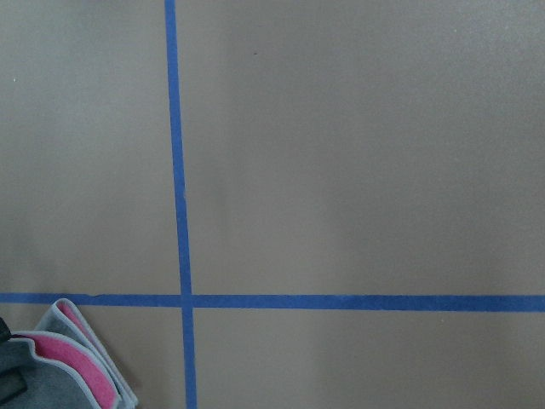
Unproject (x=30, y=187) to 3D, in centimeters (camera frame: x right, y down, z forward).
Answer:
(-23.7, -1.5, 38.2)

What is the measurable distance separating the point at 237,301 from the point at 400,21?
0.231m

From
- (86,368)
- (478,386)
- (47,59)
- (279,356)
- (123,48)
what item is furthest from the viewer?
(47,59)

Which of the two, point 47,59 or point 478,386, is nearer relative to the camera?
point 478,386

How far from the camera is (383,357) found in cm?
26.3

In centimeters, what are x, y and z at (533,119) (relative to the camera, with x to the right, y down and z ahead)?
(15.8, -5.0, 23.7)

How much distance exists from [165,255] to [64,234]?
0.372ft

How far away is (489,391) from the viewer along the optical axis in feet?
0.791

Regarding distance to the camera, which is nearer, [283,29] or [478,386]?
[478,386]

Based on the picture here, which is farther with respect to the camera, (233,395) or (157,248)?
(157,248)

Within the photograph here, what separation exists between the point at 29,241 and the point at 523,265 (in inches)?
16.25

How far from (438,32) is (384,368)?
0.739 ft

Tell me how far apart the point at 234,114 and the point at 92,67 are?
15.5 cm

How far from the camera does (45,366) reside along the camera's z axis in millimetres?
329

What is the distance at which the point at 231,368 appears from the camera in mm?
300

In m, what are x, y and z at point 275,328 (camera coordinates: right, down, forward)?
(0.002, 0.092, 0.290)

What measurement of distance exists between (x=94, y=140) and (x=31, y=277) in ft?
0.488

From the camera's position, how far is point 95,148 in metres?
0.355

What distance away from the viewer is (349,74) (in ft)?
0.907

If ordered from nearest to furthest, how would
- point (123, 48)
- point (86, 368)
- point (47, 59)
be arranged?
1. point (86, 368)
2. point (123, 48)
3. point (47, 59)

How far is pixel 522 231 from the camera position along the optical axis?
0.237 meters

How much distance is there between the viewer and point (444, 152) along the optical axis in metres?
0.254

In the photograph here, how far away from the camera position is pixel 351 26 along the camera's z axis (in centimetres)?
27.7
